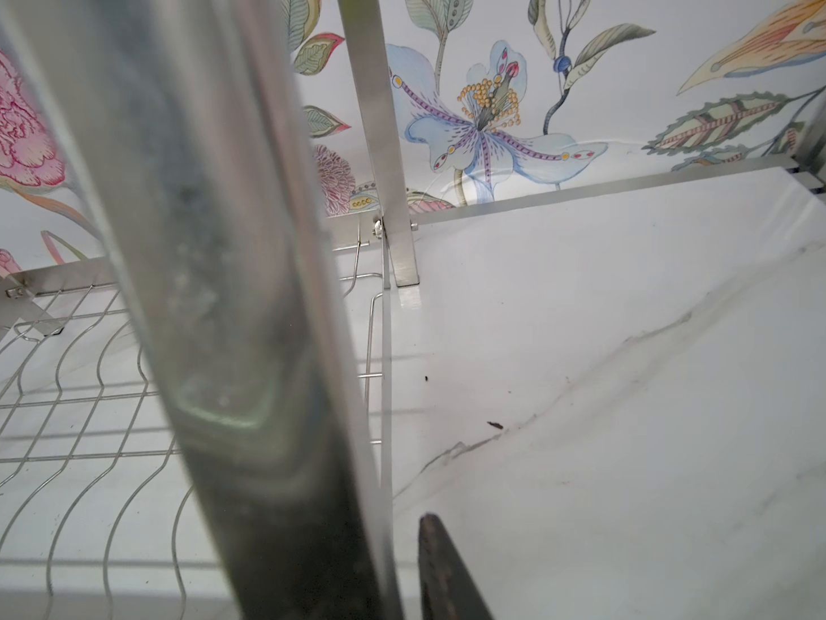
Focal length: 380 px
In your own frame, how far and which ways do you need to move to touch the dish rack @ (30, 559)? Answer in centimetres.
left: 21.6 cm, down: 14.8 cm, forward: 9.2 cm
